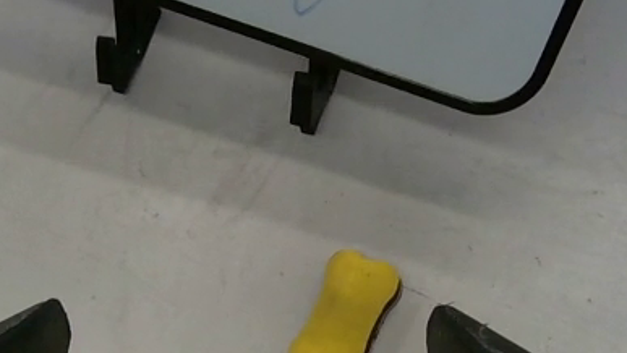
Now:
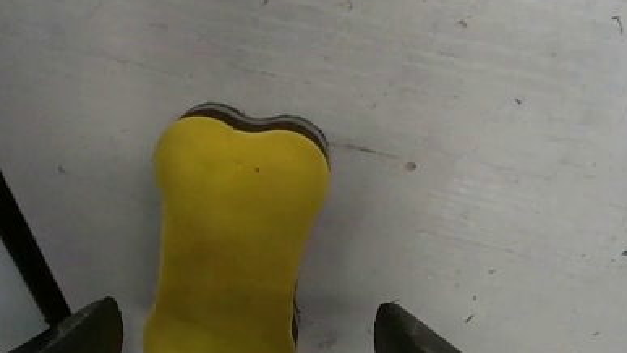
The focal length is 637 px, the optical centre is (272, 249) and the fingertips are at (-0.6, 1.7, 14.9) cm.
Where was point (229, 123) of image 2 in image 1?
[362, 255]
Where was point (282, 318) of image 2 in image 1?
[360, 349]
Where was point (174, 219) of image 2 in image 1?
[325, 289]
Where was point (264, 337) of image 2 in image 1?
out of view
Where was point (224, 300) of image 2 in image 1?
[334, 332]
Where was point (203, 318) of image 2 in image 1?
[321, 340]
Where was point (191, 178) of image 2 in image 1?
[339, 272]
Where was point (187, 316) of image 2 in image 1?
[314, 338]
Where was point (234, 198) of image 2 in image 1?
[354, 285]
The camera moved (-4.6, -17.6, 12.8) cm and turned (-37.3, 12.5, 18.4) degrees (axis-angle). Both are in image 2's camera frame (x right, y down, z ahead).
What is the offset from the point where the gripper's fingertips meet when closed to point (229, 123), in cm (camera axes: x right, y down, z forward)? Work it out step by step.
In image 1: (362, 255)
Lens distortion: small
With the camera's turn undone = (362, 255) rotated by (37.3, -12.5, -18.4) degrees = (140, -232)
Shift in y = -232 - 123 = -355 px
Pixels from centre = -232 - 249 = -481 px
Depth = (focal length × move down - pixels from centre × move ahead) / shift = (637 × (-17.6) - (-481) × 12.8) / (-355) = (-11211.2 - (-6156.8)) / (-355) = -5054.4 / (-355) = 14.2 cm
Right of the camera = (x - centre x) × depth / focal length = (229 - 272) × 14.2 / 637 = -1.0 cm
Down from the camera = (y - centre y) × depth / focal length = (123 - 249) × 14.2 / 637 = -2.8 cm
Offset = (right, down, depth) - fingertips = (-1.0, -2.8, 14.2) - (-0.6, 1.7, 14.9) = (-0.4, -4.5, -0.7) cm
Between the fingers? no
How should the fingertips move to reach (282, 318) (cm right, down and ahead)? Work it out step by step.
In image 1: (360, 349)
Lens distortion: small
With the camera's turn undone = (360, 349) rotated by (37.3, -12.5, -18.4) degrees = (176, -102)
Shift in y = -102 - 318 = -420 px
Pixels from centre = -102 - 249 = -351 px
Depth = (focal length × move down - pixels from centre × move ahead) / shift = (637 × (-17.6) - (-351) × 12.8) / (-420) = (-11211.2 - (-4492.8)) / (-420) = -6718.4 / (-420) = 16.0 cm
Right of the camera = (x - centre x) × depth / focal length = (282 - 272) × 16.0 / 637 = 0.3 cm
Down from the camera = (y - centre y) × depth / focal length = (318 - 249) × 16.0 / 637 = 1.7 cm
Offset = (right, down, depth) - fingertips = (0.3, 1.7, 16.0) - (-0.6, 1.7, 14.9) = (0.9, 0.0, 1.1) cm
Between the fingers? maybe
